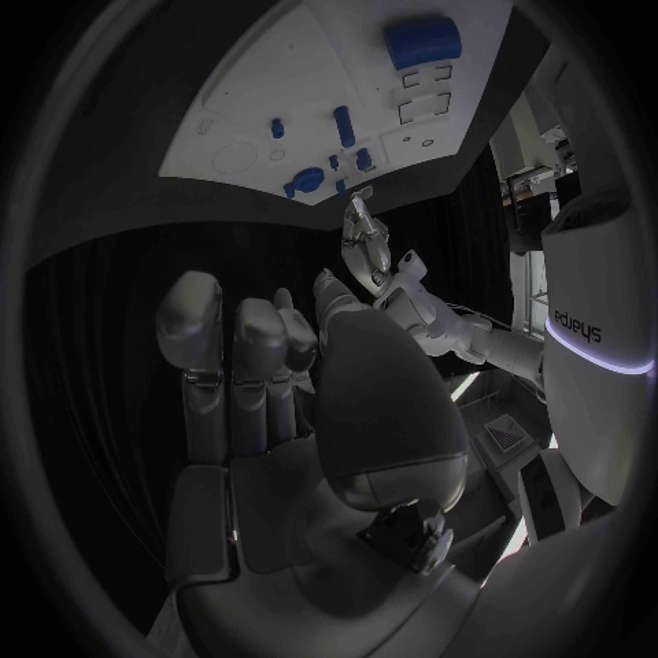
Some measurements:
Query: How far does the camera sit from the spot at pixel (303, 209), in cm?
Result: Roughly 48.2 cm.
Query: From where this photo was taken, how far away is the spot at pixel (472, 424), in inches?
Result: The spot at pixel (472, 424) sits about 77.8 in away.
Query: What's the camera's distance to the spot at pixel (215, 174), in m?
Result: I'd estimate 0.204 m.
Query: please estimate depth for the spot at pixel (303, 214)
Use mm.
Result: About 534 mm from the camera.
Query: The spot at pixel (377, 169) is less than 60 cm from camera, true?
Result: yes
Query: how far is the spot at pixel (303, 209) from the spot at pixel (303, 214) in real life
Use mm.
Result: Roughly 55 mm.
